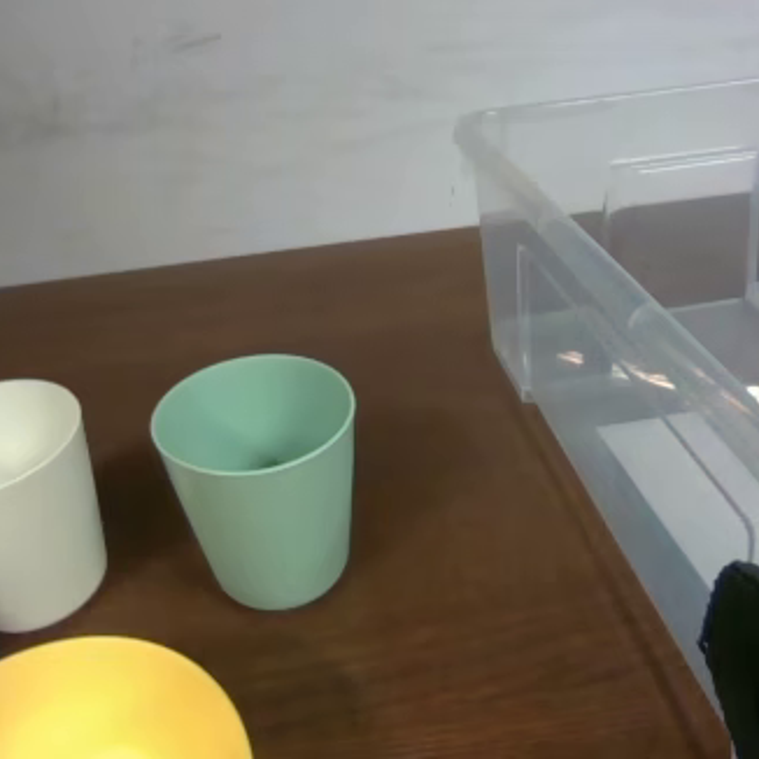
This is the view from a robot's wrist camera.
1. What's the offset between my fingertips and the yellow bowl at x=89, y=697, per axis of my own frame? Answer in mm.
left: 88 / down: 145 / forward: 102
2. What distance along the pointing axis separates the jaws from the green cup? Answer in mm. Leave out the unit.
212
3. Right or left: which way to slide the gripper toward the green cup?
left
